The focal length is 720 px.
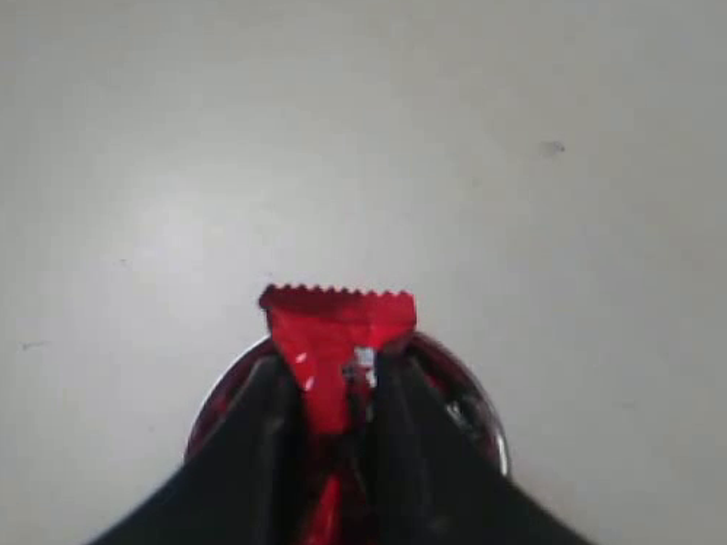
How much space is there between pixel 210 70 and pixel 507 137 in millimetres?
134

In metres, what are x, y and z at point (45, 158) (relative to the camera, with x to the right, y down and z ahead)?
(-0.133, -0.048, 0.296)

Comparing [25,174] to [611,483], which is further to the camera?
[25,174]

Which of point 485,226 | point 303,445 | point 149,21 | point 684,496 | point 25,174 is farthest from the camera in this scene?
point 149,21

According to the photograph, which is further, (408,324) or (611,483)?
(611,483)

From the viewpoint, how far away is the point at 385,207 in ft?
0.885

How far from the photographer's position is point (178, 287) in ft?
0.854

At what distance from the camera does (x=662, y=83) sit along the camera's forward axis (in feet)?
0.946

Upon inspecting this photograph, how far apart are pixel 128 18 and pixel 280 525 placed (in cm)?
30.9

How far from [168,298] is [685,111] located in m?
0.209

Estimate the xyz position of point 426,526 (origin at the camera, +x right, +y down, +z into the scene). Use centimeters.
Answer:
(0.6, 2.4, 7.2)

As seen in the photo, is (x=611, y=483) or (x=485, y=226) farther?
(x=485, y=226)

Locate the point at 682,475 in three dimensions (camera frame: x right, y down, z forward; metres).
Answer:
(0.091, 0.058, 0.217)

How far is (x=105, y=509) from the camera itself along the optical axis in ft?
0.735

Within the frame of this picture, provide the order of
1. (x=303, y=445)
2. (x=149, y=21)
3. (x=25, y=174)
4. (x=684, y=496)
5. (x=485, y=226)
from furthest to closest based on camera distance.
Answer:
1. (x=149, y=21)
2. (x=25, y=174)
3. (x=485, y=226)
4. (x=684, y=496)
5. (x=303, y=445)

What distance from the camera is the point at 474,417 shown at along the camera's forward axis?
15.7 centimetres

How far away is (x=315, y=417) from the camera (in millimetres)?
115

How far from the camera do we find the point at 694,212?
0.848 ft

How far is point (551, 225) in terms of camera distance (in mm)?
261

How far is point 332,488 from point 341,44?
0.788 ft

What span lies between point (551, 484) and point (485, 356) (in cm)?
4.3

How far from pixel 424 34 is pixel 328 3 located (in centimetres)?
5.1

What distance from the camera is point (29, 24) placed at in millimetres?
340
